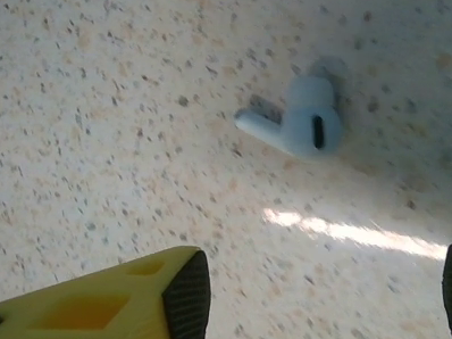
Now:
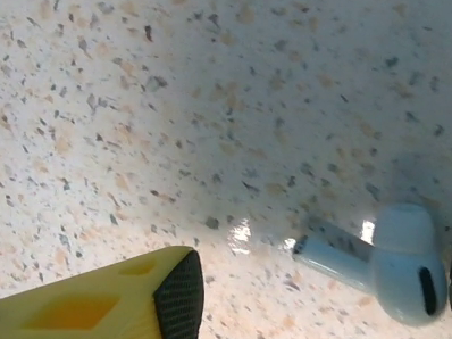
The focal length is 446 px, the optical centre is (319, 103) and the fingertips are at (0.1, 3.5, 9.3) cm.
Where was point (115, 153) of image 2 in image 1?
[119, 46]
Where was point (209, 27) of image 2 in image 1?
out of view
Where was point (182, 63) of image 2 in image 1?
out of view
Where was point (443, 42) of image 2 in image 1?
out of view
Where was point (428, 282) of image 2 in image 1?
[319, 126]
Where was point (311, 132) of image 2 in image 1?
[255, 24]
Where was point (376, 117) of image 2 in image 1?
[300, 11]
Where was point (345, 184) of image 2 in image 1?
[277, 66]
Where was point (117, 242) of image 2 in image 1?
[115, 120]
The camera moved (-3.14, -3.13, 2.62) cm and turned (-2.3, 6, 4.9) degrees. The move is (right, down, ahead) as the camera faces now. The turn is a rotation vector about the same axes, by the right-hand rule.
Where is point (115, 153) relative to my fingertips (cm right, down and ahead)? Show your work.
In image 1: (119, 46)
Lens distortion: small
Without the rotation = (119, 46) rotated by (2.3, -6, -4.9) degrees = (53, 44)
Parallax in y = 44 - 153 = -109 px
Pixels from centre = 44 - 103 = -59 px
Depth = (focal length × move down - pixels from centre × move ahead) / parallax = (446 × (-3.13) - (-59) × 2.62) / (-109) = (-1395.98 - (-154.58)) / (-109) = -1241.4 / (-109) = 11.4 cm
Right of the camera = (x - centre x) × depth / focal length = (115 - 319) × 11.4 / 446 = -5.2 cm
Down from the camera = (y - centre y) × depth / focal length = (153 - 103) × 11.4 / 446 = 1.3 cm
Offset = (right, down, depth) - fingertips = (-5.2, 1.3, 11.4) - (0.1, 3.5, 9.3) = (-5.3, -2.2, 2.1) cm
Between the fingers? no
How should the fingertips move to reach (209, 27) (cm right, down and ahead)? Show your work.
In image 1: out of view, so can't triangulate
Estimated depth ≈ 9.8 cm
Right of the camera = (x - centre x) × depth / focal length = (209 - 319) × 9.8 / 446 = -2.4 cm
Down from the camera = (y - centre y) × depth / focal length = (27 - 103) × 9.8 / 446 = -1.7 cm
Offset = (right, down, depth) - fingertips = (-2.4, -1.7, 9.8) - (0.1, 3.5, 9.3) = (-2.5, -5.2, 0.5) cm
Between the fingers? no
